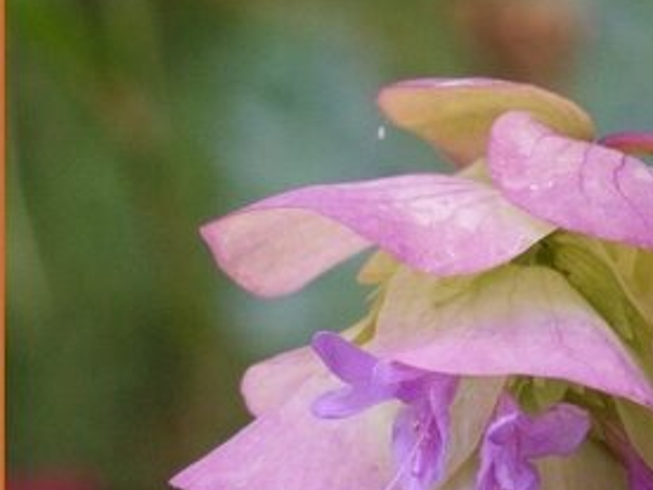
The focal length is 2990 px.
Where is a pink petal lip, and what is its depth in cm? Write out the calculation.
Position in the image: (367, 223)
Opposite edges: (207, 242), (552, 226)
Size in pixels = √((552 − 207)² + (242 − 226)²) = 345 px
Physical size ≈ 2.0 cm
Distance from the camera = focal length × physical size ÷ size in pixels = 2990 × 2.0 ÷ 345 = 17.3 cm
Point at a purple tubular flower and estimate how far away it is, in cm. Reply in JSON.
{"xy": [408, 422], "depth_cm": 17.8}
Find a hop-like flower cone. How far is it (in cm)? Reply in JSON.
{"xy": [490, 458], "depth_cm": 17.5}
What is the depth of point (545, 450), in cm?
17.5
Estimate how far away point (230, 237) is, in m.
0.192
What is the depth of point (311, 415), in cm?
17.9
